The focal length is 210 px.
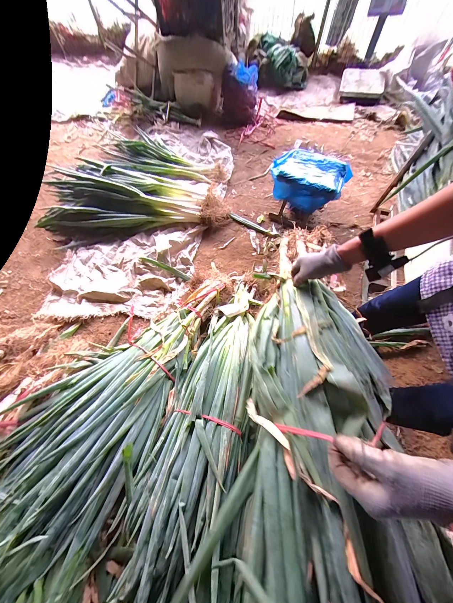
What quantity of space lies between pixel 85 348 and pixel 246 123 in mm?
2217

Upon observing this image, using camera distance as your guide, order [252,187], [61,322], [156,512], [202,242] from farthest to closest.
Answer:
[252,187] > [202,242] > [61,322] > [156,512]

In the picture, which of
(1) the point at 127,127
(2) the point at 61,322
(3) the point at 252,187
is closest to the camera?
(2) the point at 61,322

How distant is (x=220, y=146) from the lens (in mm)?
1664

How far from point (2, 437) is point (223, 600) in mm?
741

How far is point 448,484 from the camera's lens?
0.192m

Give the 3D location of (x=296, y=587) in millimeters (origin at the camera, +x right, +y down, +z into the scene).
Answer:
(92, 375, 261)

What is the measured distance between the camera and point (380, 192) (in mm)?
1349

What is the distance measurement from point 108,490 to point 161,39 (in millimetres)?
2676

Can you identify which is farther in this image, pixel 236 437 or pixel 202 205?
pixel 202 205

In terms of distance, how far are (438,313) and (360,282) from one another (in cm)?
67.1

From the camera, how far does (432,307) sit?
1.517ft

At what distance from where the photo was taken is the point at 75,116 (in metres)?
1.842

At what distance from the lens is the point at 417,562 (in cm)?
25.1

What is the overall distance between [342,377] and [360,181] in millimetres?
1641

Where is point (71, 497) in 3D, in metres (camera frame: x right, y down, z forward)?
(-0.411, 0.521, 0.543)

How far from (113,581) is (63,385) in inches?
22.06

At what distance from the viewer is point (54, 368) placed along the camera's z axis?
79.8 centimetres

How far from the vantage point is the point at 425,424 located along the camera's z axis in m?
0.538

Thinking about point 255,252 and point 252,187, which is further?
point 252,187

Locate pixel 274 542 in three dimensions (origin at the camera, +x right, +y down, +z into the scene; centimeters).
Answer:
(6.9, 35.0, 29.1)

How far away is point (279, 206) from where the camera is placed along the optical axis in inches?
52.57

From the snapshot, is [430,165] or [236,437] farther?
[430,165]
